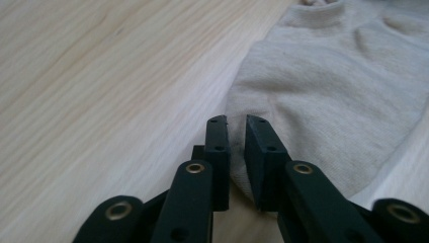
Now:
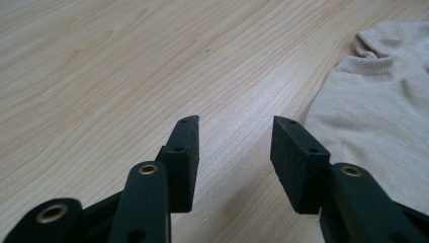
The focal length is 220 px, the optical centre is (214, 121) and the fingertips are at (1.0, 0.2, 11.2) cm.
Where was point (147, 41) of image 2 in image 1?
[43, 18]
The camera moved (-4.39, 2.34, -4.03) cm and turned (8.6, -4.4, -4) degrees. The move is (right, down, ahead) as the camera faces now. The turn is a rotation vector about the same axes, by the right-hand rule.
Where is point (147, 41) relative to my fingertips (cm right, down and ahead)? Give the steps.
Same point in image 1: (43, 18)
Lens distortion: small
Without the rotation = (43, 18) rotated by (-8.6, 4.4, 4) degrees = (83, 50)
Disparity in x = 83 − 147 = -64 px
Pixels from centre = 83 − 214 = -131 px
Depth = (focal length × move right − pixels from centre × move ahead) / disparity = (220 × (-4.39) − (-131) × (-4.03)) / (-64) = (-965.8 − 527.93) / (-64) = -1493.73 / (-64) = 23.3 cm
Right of the camera ≈ -7.2 cm
Down from the camera ≈ -8.6 cm
Offset = (right, down, depth) − fingertips = (-7.2, -8.6, 23.3) − (1.0, 0.2, 11.2) = (-8.2, -8.8, 12.1) cm
Is that point where the fingertips would close? no
